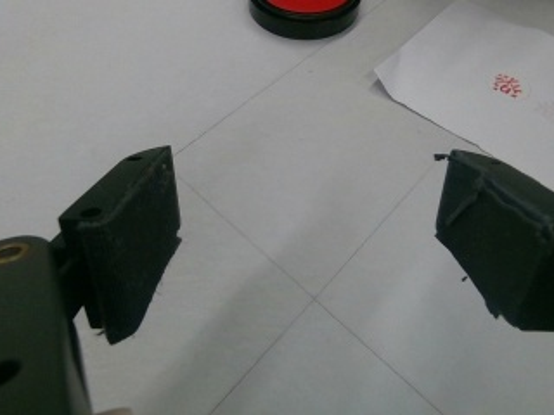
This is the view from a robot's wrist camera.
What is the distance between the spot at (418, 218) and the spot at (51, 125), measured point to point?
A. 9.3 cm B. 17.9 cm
B
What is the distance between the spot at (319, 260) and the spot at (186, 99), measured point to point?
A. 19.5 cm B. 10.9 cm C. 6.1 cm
B
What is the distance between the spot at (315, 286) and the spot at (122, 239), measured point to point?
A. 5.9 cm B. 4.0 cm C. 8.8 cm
C
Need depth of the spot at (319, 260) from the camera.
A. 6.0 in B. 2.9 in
A
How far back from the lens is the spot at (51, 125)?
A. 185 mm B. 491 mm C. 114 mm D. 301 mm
A
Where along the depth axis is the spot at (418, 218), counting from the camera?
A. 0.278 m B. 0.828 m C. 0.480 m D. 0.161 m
D
